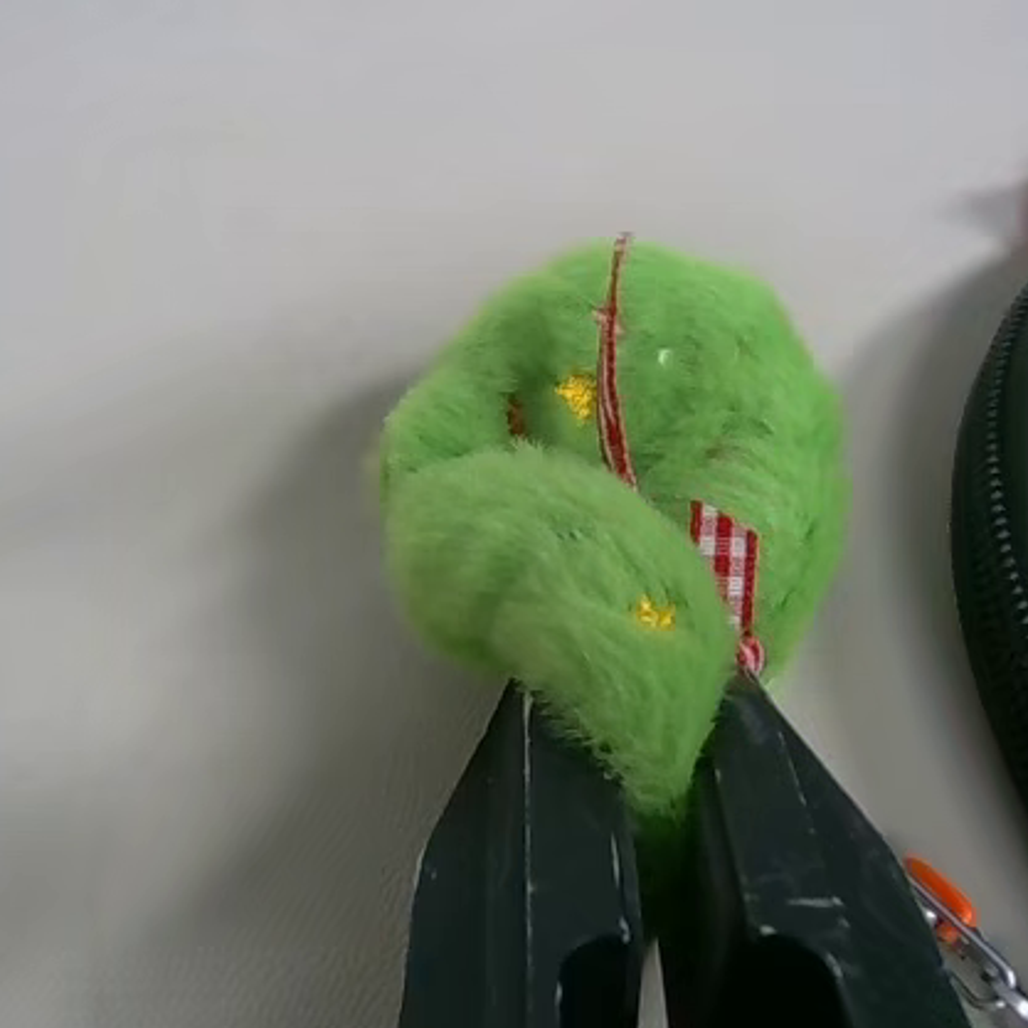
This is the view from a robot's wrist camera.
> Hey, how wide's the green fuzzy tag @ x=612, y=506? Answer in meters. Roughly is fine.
0.05
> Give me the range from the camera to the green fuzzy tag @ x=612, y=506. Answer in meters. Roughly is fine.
0.08
